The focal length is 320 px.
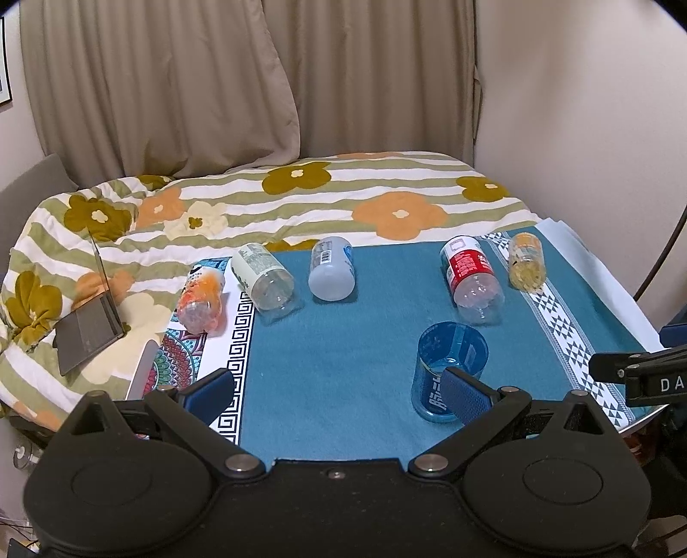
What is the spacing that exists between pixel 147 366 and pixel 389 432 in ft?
0.956

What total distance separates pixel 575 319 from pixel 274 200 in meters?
0.959

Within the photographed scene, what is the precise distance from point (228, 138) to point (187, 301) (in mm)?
1218

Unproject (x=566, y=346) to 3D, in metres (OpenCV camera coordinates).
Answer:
(0.305, 0.065, 0.341)

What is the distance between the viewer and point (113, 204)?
1.108 meters

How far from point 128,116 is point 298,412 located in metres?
1.612

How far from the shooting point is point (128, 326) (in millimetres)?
666

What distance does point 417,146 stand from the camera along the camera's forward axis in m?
1.403

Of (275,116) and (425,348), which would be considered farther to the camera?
(275,116)

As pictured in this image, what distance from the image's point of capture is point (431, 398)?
275mm

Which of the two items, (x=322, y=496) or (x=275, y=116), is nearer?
(x=322, y=496)

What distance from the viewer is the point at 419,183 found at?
42.39 inches

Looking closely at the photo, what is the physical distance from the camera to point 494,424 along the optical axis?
7.3 cm

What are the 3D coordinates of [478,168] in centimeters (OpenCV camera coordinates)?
(66.4, -60.6, 130.8)

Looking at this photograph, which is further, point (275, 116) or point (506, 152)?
point (275, 116)

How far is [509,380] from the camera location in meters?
0.322

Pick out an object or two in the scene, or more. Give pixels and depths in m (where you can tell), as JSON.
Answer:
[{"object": "translucent blue cup", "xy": [448, 360]}, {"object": "laptop", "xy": [92, 318], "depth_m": 0.689}]

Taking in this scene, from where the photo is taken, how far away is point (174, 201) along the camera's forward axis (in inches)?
44.34
